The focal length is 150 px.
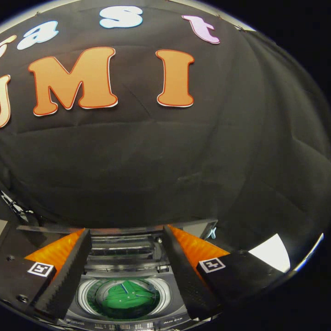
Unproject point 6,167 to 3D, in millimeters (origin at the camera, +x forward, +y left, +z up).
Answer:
(543, 967, 0)

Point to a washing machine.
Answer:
[103,318]

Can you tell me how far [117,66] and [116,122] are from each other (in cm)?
27.4

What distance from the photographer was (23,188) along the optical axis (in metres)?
0.656

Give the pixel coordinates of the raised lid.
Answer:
(123, 248)

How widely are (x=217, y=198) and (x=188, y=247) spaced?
2.861 ft

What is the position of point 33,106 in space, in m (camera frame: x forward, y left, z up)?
(0.417, 0.541, 0.317)

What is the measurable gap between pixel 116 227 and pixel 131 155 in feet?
2.069

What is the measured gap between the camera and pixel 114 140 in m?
0.605

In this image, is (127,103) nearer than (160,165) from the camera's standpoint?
Yes

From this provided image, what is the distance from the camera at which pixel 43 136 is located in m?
0.509

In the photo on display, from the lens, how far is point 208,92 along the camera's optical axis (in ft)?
1.915

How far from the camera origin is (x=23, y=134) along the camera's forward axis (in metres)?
0.465

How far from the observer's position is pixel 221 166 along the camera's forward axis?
78.9 centimetres

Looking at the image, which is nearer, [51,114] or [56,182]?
[51,114]

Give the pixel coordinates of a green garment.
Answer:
[129, 296]

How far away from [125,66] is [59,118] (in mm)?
376

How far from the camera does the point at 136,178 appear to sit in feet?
2.386

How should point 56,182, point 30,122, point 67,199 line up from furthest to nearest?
point 67,199 > point 56,182 > point 30,122

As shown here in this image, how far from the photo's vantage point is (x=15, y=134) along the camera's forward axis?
449 millimetres
